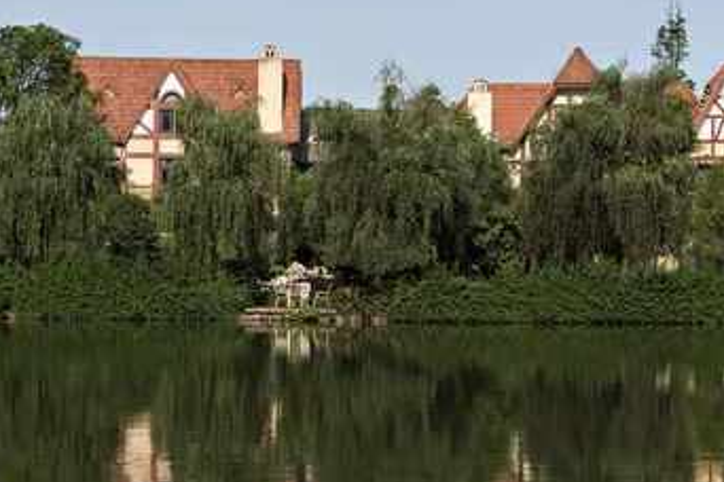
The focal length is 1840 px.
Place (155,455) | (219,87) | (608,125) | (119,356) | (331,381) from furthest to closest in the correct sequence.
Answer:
1. (219,87)
2. (608,125)
3. (119,356)
4. (331,381)
5. (155,455)

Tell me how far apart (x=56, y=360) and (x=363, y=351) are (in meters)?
8.84

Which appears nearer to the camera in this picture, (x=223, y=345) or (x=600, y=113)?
(x=223, y=345)

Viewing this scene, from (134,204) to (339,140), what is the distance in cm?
924

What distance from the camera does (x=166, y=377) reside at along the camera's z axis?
37.6m

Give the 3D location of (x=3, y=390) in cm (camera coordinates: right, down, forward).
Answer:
(-660, 274, 3375)

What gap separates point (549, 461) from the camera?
23.6m

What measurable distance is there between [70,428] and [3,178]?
36.4m

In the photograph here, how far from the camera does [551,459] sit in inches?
937

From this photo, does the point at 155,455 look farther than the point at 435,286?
No

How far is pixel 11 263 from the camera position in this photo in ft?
211

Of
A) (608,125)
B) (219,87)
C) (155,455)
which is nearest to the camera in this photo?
(155,455)

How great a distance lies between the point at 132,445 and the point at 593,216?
37.7 m

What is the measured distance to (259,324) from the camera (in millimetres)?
62196

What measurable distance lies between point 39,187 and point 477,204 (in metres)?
14.9

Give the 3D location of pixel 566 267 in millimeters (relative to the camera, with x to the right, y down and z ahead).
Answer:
(6983, 904, 62689)

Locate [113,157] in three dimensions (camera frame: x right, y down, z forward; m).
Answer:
(-8.81, -2.96, 65.26)

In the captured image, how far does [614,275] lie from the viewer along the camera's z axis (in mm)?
61823

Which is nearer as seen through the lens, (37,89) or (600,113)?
(600,113)

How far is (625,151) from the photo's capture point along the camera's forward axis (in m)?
60.8

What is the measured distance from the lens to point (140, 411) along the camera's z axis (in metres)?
30.2

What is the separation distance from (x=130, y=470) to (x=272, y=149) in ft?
138

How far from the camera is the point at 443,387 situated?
1402 inches
